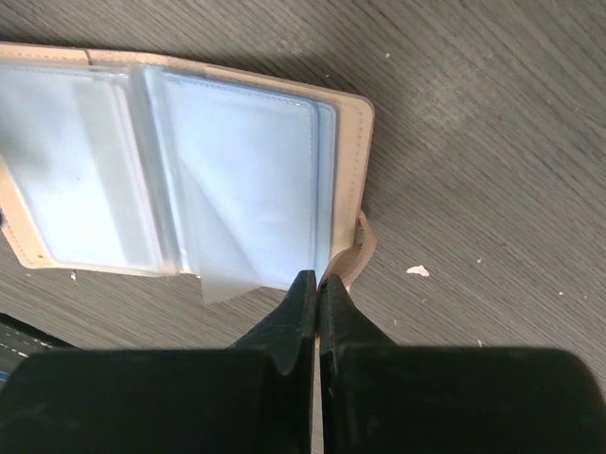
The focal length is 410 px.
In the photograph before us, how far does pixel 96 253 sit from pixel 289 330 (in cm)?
13.7

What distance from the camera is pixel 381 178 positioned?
0.528 ft

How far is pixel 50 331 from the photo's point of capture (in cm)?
25.7

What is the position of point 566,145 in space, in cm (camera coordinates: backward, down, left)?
(-14.1, -2.9, -9.5)

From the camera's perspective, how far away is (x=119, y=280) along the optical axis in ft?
0.719

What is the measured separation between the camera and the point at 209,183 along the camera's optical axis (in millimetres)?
161

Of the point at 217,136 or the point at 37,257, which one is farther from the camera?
the point at 37,257

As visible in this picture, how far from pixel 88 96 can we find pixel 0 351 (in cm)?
21.9

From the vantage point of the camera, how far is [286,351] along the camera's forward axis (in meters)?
0.077

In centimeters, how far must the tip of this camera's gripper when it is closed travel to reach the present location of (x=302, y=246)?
2.3

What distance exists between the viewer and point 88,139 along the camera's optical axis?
157 mm

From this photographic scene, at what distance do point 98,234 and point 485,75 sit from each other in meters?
0.167

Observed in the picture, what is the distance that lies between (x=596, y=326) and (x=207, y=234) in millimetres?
192

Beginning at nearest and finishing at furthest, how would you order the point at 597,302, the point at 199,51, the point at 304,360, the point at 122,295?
the point at 304,360 < the point at 199,51 < the point at 597,302 < the point at 122,295

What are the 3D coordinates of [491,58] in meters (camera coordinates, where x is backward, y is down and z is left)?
(-0.129, -0.055, -0.061)

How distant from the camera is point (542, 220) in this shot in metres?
0.162

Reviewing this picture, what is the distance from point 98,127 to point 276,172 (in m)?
0.067

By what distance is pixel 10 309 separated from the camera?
0.248m

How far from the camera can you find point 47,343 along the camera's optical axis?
266mm

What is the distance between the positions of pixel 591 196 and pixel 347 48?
0.110 m

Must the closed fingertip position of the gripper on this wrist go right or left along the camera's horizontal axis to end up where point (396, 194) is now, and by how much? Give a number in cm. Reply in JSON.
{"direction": "right", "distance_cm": 3.2}

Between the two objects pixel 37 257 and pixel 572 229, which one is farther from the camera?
pixel 37 257

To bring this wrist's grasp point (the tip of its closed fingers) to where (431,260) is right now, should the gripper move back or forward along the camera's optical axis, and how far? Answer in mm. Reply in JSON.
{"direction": "forward", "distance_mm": 33}

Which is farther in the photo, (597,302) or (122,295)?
(122,295)

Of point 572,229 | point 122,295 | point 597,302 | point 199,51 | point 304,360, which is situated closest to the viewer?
point 304,360

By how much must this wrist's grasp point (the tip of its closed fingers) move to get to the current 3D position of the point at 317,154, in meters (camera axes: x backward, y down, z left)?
(0.007, -0.045, 0.000)

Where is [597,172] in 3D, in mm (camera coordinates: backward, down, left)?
(-146, -20, -110)
